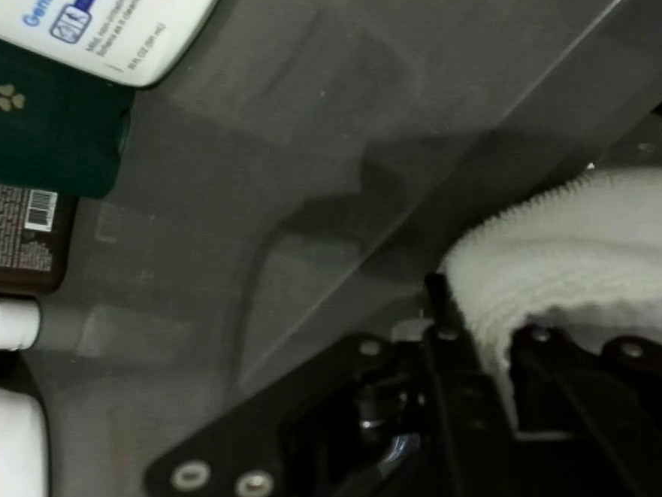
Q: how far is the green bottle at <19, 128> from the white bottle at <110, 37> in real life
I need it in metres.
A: 0.058 metres
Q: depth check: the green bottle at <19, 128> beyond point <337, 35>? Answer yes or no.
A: Yes
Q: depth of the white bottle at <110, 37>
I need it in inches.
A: 9.5 inches
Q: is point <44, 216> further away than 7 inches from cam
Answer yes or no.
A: Yes
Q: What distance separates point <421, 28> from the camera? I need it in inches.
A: 6.4 inches
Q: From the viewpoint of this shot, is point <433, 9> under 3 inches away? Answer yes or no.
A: No
